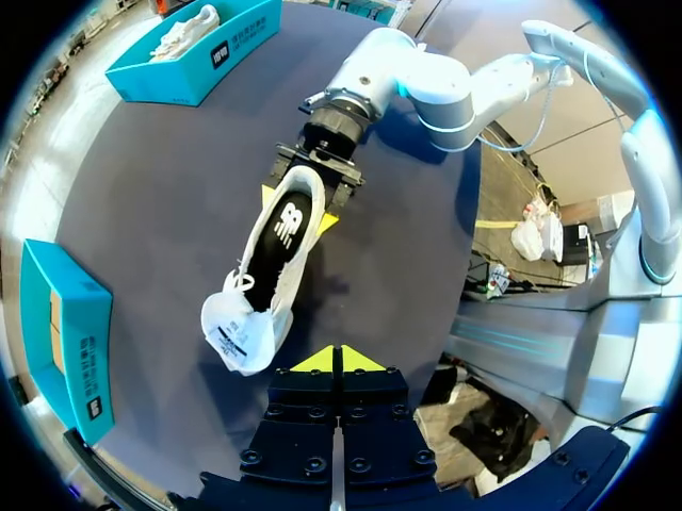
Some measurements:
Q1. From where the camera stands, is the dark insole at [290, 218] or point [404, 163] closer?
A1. The dark insole at [290, 218] is nearer.

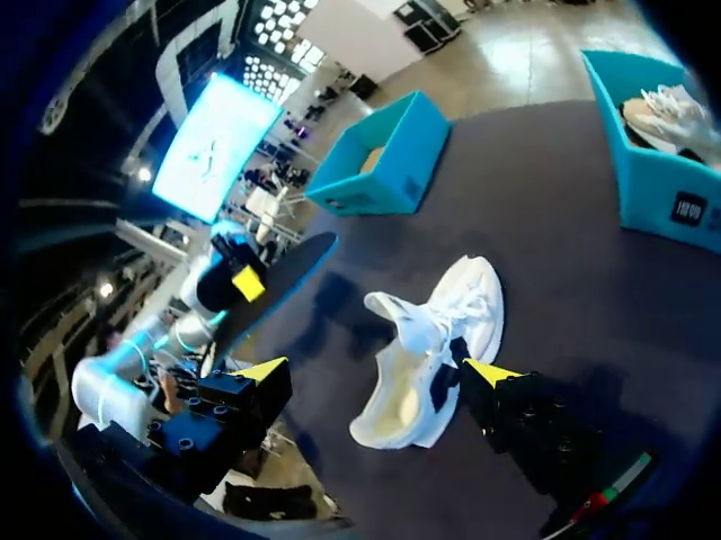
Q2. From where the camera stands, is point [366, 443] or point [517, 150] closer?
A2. Point [366, 443] is nearer.

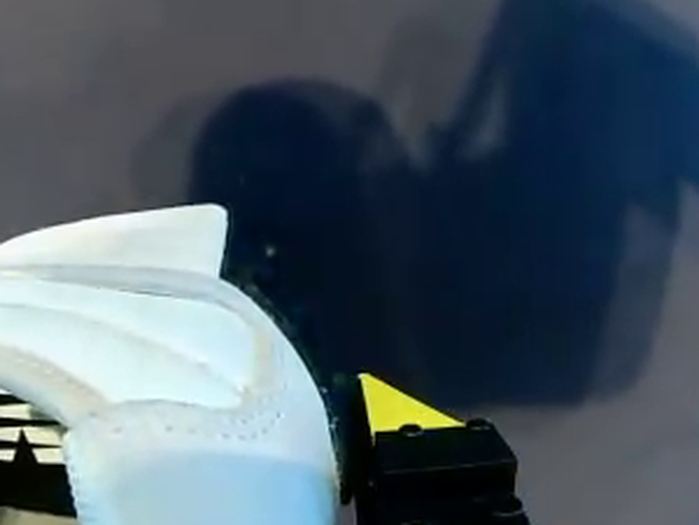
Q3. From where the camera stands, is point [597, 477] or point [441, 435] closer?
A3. Point [441, 435] is nearer.

